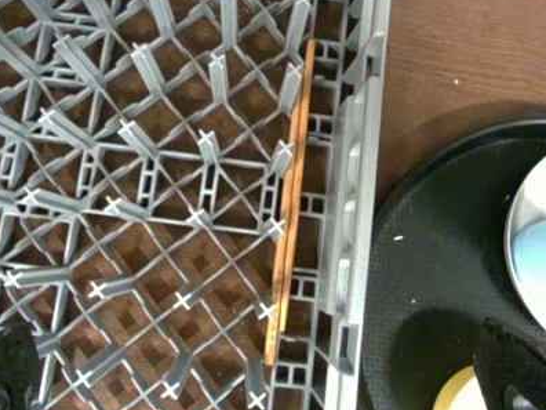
How long is a straight line from the fingertips to the wooden chopstick at (288,200) (inches)? No need to be exact. Spell it out.
Ten inches
